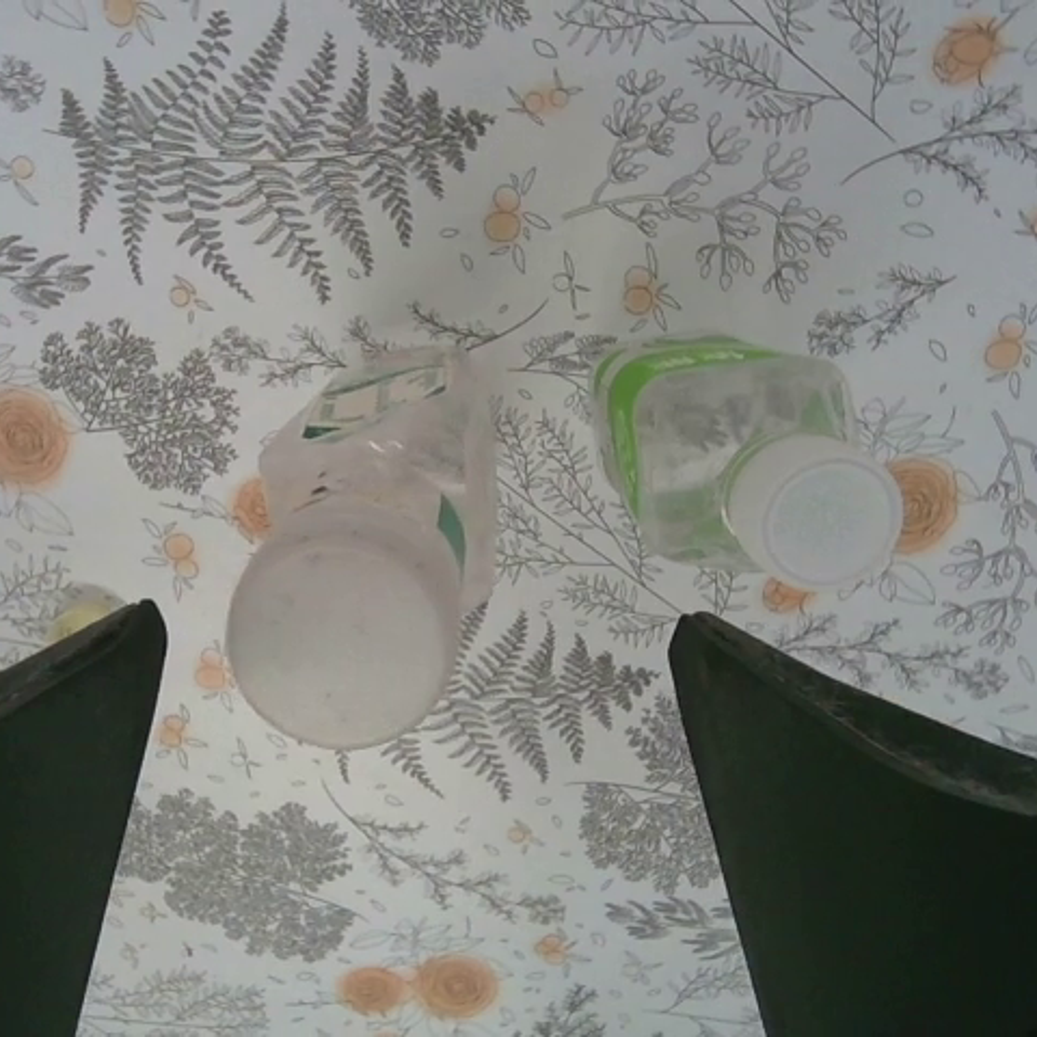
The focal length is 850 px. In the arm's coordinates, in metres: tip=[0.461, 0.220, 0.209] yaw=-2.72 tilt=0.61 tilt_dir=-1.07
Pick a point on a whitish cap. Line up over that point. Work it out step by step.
Whitish cap: pixel (346, 636)
Going straight down, the gripper lands at: (415, 624)
Error right in the image ~ -0.010 m
Error up in the image ~ 0.001 m
Image right, in the arm's axes = (cos(yaw), sin(yaw)) = (cos(-2.72), sin(-2.72)) = (-0.912, -0.409)
Image up, in the arm's axes = (-sin(yaw), cos(yaw)) = (0.409, -0.912)
Move = error right * image right + error up * image up = -0.010 * (-0.912, -0.409) + 0.001 * (0.409, -0.912) = (0.010, 0.003) m
Goal = tip + move = (0.461, 0.220) + (0.010, 0.003) = (0.471, 0.223) m
Distance to move = sqrt(0.010**2 + 0.003**2) = 0.010 m
Already lined up (within 0.02 m)? 0.010 < 0.02, so yes
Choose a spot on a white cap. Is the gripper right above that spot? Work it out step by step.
White cap: pixel (822, 517)
Going straight down, the gripper lands at: (415, 624)
Error right in the image ~ 0.082 m
Error up in the image ~ 0.012 m
Image right, in the arm's axes = (cos(yaw), sin(yaw)) = (cos(-2.72), sin(-2.72)) = (-0.912, -0.409)
Image up, in the arm's axes = (-sin(yaw), cos(yaw)) = (0.409, -0.912)
Move = error right * image right + error up * image up = 0.082 * (-0.912, -0.409) + 0.012 * (0.409, -0.912) = (-0.070, -0.044) m
Goal = tip + move = (0.461, 0.220) + (-0.070, -0.044) = (0.391, 0.176) m
Distance to move = sqrt((-0.070)**2 + (-0.044)**2) = 0.083 m
Lined up (within 0.02 m)? 0.083 >= 0.02, so no
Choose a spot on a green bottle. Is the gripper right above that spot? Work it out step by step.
Green bottle: pixel (681, 433)
Going straight down, the gripper lands at: (415, 624)
Error right in the image ~ 0.063 m
Error up in the image ~ 0.021 m
Image right, in the arm's axes = (cos(yaw), sin(yaw)) = (cos(-2.72), sin(-2.72)) = (-0.912, -0.409)
Image up, in the arm's axes = (-sin(yaw), cos(yaw)) = (0.409, -0.912)
Move = error right * image right + error up * image up = 0.063 * (-0.912, -0.409) + 0.021 * (0.409, -0.912) = (-0.049, -0.045) m
Goal = tip + move = (0.461, 0.220) + (-0.049, -0.045) = (0.412, 0.175) m
Distance to move = sqrt((-0.049)**2 + (-0.045)**2) = 0.067 m
Lined up (within 0.02 m)? 0.067 >= 0.02, so no
